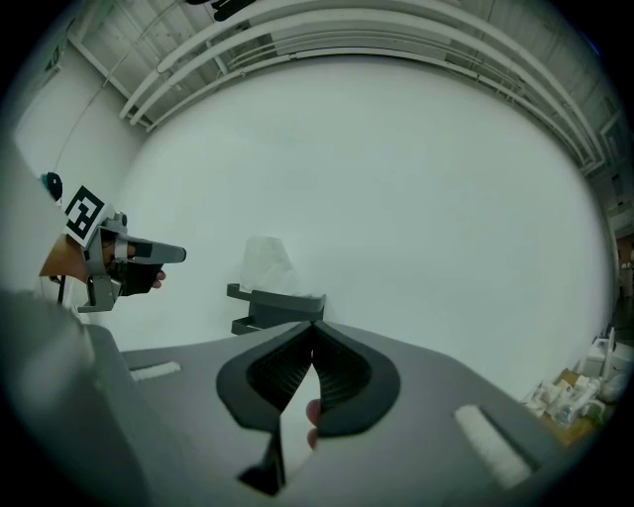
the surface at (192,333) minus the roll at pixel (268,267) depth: 6 cm
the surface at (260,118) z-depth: 45 cm
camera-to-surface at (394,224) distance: 32 cm
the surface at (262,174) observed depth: 39 cm
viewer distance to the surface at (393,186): 33 cm
